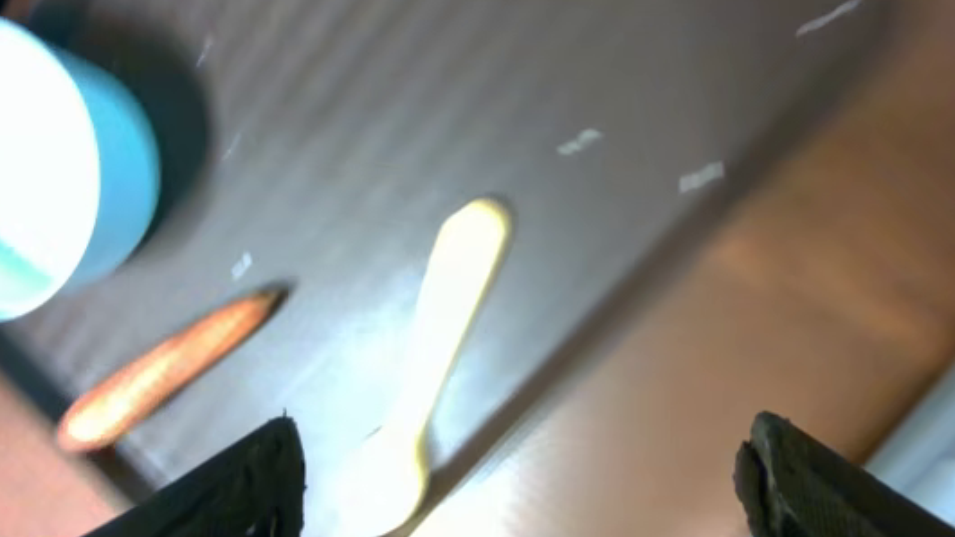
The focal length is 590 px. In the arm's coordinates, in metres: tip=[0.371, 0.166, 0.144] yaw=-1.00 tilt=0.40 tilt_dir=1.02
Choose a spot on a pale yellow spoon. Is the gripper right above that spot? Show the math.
Pale yellow spoon: pixel (384, 476)
Spot straight below the gripper: (582, 311)
Error right in the image ≈ -0.090 m
Error up in the image ≈ -0.081 m
Image right, in the arm's axes = (cos(yaw), sin(yaw)) = (cos(-1.00), sin(-1.00)) = (0.540, -0.841)
Image up, in the arm's axes = (-sin(yaw), cos(yaw)) = (0.841, 0.540)
Move = error right * image right + error up * image up = -0.090 * (0.540, -0.841) + (-0.081) * (0.841, 0.540) = (-0.117, 0.032) m
New position = tip + move = (0.371, 0.166) + (-0.117, 0.032) = (0.254, 0.198) m
Length of the move = sqrt((-0.117)^2 + 0.032^2) = 0.121 m
Lined up (within 0.02 m)? 0.121 >= 0.02, so no
